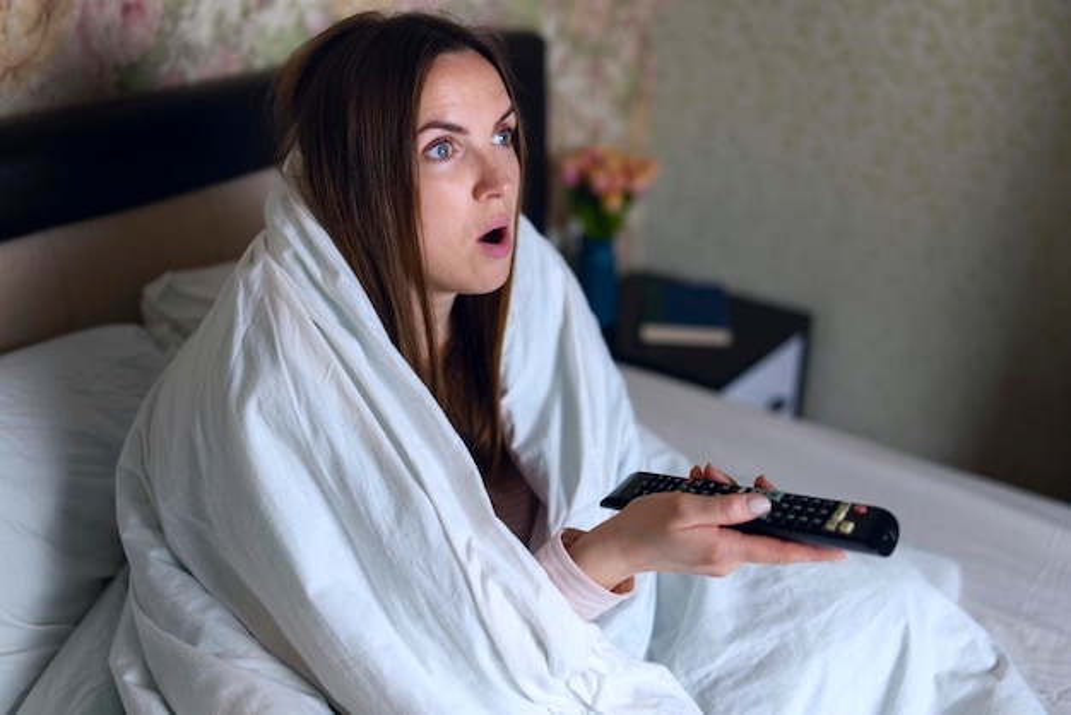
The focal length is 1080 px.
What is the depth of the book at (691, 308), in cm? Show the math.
Endpoints: (641, 314), (730, 314)
True size ~ 17.4 cm
Size in pixels = 730 - 641 = 89 px
Distance = focal length * true size / size in pixels = 1080 * 17.4 / 89 = 211.1 cm
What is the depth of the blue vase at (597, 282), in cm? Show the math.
Endpoints: (601, 238), (604, 329)
True size ~ 17.5 cm
Size in pixels = sqrt((604 - 601)**2 + (329 - 238)**2) = 91 px
Distance = focal length * true size / size in pixels = 1080 * 17.5 / 91 = 207.7 cm
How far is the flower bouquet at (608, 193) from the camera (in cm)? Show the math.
Endpoints: (559, 170), (658, 170)
True size ~ 18.6 cm
Size in pixels = 658 - 559 = 99 px
Distance = focal length * true size / size in pixels = 1080 * 18.6 / 99 = 202.9 cm
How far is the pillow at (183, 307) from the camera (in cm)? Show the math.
Endpoints: (233, 262), (169, 352)
True size ~ 12.8 cm
Size in pixels = sqrt((233 - 169)**2 + (352 - 262)**2) = 110 px
Distance = focal length * true size / size in pixels = 1080 * 12.8 / 110 = 125.7 cm
